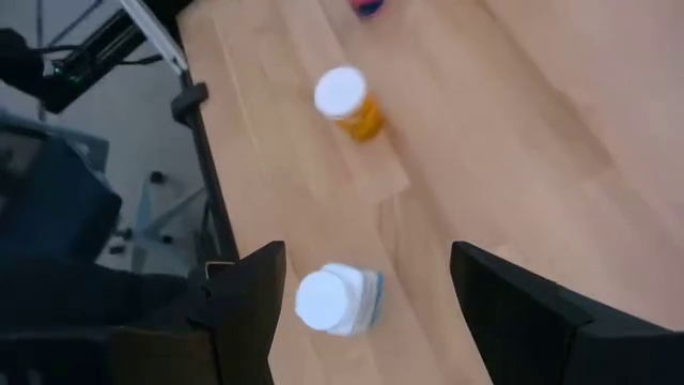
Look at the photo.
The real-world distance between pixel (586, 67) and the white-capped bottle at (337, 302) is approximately 0.268 metres.
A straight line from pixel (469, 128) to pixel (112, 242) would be 1.837 metres long.
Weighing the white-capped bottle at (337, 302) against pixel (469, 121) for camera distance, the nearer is the white-capped bottle at (337, 302).
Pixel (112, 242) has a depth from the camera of 1.658 metres.
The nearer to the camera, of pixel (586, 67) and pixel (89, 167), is pixel (586, 67).
